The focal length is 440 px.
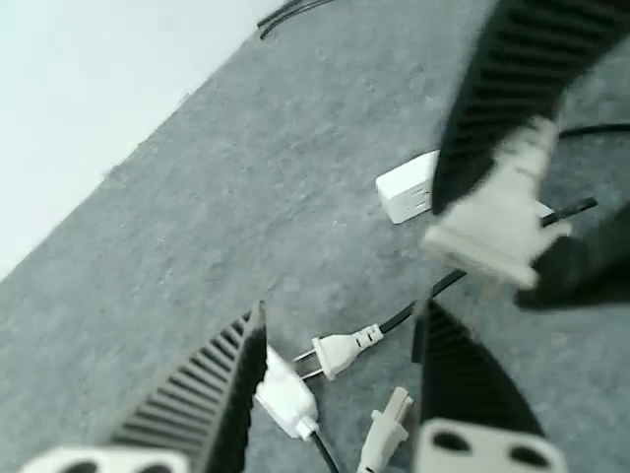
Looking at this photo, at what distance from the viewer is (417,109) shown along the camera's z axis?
34.0cm

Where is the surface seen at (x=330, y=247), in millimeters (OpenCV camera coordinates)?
(12, 7, 298)

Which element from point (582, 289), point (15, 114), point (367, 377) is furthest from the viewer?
point (15, 114)

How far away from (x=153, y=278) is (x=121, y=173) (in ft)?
0.543

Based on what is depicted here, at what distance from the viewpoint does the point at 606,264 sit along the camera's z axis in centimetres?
8.3

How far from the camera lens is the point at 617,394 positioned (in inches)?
7.53

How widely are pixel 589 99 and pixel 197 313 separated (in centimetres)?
29.5

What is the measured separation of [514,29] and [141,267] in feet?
1.137

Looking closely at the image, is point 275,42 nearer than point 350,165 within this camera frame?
No

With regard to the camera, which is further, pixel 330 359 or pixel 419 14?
pixel 419 14

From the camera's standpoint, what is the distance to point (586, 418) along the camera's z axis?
19.1 cm

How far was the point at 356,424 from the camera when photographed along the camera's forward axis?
0.228 metres

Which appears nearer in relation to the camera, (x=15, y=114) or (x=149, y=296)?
(x=149, y=296)

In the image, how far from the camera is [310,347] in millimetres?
263

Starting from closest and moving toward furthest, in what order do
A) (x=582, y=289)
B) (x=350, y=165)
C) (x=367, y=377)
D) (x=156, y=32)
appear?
(x=582, y=289), (x=367, y=377), (x=350, y=165), (x=156, y=32)

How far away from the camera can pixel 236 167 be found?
39.2 centimetres

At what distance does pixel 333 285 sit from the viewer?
281 millimetres

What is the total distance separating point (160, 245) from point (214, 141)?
0.394 ft

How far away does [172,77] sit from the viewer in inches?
18.96

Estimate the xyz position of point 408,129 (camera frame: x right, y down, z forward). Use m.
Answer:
(0.071, -0.081, 0.332)

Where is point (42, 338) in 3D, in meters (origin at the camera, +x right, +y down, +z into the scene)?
(-0.223, 0.083, 0.367)

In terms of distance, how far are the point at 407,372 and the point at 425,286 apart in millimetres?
51
